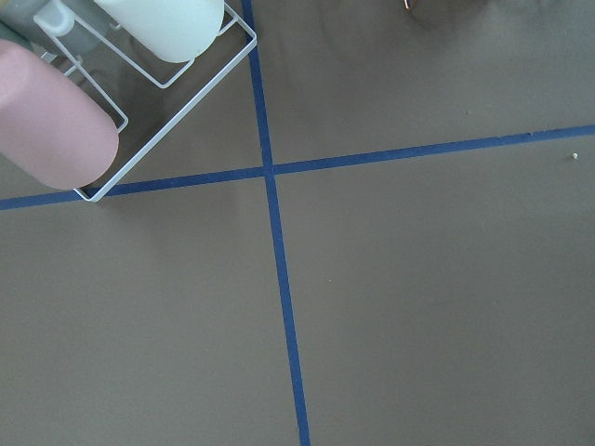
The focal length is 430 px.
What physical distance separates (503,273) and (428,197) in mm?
107

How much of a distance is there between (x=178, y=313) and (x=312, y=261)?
0.453 feet

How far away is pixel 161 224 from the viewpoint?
0.42 m

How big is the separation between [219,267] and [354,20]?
0.909 feet

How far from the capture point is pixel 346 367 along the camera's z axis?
0.42m

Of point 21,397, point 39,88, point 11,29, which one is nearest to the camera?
point 39,88

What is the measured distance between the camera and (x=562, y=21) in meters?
0.44

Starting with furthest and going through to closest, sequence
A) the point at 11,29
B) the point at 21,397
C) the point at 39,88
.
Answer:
the point at 21,397, the point at 11,29, the point at 39,88

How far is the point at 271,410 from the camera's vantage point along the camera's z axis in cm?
41.6

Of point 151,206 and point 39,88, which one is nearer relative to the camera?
point 39,88

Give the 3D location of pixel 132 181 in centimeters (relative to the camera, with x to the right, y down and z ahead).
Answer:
(-15.9, -4.2, 41.6)

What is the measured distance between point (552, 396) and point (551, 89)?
1.009 ft

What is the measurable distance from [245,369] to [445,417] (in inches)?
7.92

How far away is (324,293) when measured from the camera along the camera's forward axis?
421 mm

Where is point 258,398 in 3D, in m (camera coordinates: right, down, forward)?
(-0.038, 0.166, 0.416)

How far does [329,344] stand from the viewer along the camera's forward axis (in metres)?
0.42

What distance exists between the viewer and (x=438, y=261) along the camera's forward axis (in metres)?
0.43

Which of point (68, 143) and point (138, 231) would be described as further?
point (138, 231)

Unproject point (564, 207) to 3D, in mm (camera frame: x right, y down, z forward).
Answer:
(268, -18, 433)

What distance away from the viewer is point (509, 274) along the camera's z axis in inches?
16.90

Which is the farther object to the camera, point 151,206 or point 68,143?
point 151,206

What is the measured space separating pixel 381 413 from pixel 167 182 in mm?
306

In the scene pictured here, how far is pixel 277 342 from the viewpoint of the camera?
0.42 meters
